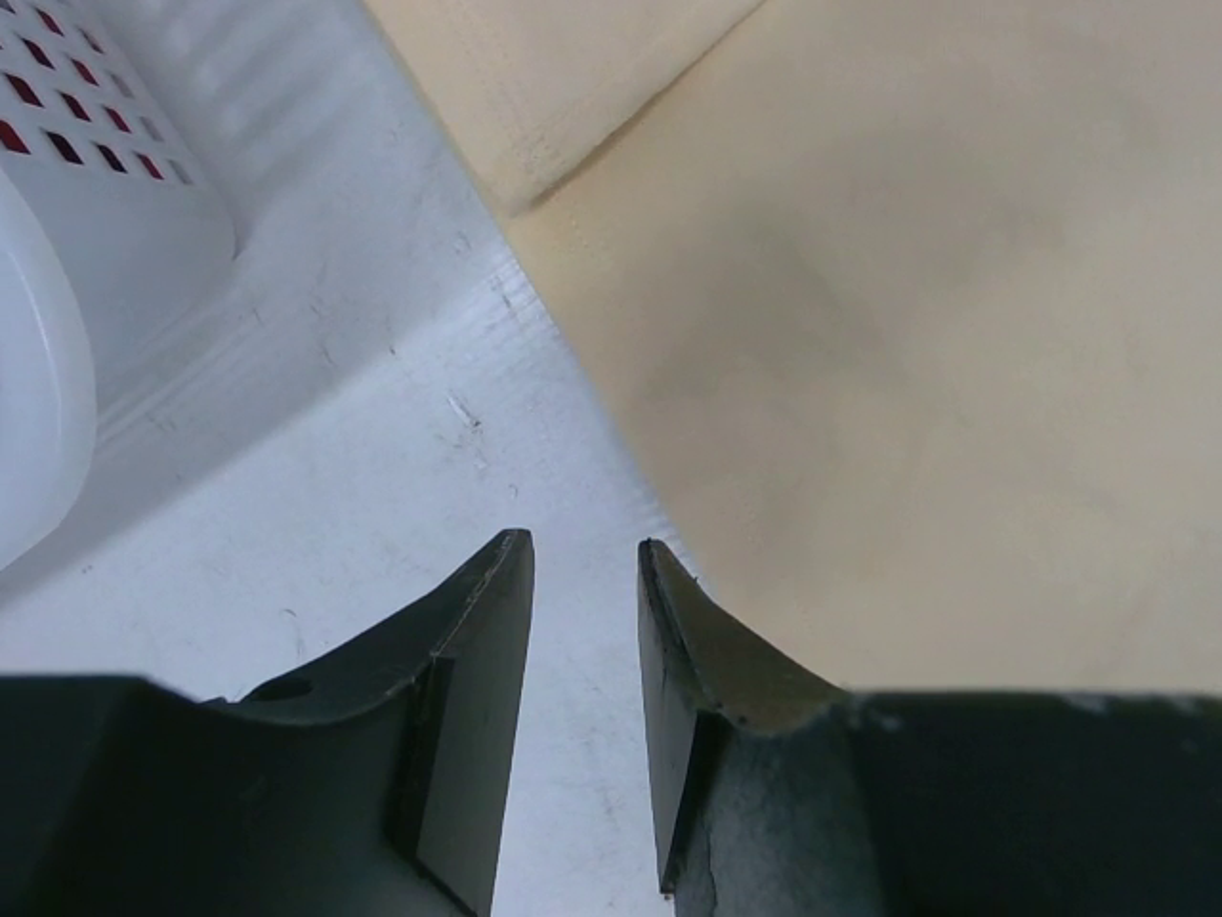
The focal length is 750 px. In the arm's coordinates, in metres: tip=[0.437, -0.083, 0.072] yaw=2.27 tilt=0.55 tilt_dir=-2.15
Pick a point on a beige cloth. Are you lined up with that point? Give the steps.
Beige cloth: at (531, 81)
Going straight down, the gripper lands at: (627, 458)
Error right in the image ~ -0.020 m
Error up in the image ~ 0.088 m
Image right, in the arm's axes = (cos(yaw), sin(yaw)) = (cos(2.27), sin(2.27)) = (-0.644, 0.765)
Image up, in the arm's axes = (-sin(yaw), cos(yaw)) = (-0.765, -0.644)
Move = error right * image right + error up * image up = -0.020 * (-0.644, 0.765) + 0.088 * (-0.765, -0.644) = (-0.054, -0.072) m
Goal = tip + move = (0.437, -0.083) + (-0.054, -0.072) = (0.383, -0.155) m
Distance to move = sqrt((-0.054)**2 + (-0.072)**2) = 0.090 m
Lined up (within 0.02 m)? 0.090 >= 0.02, so no
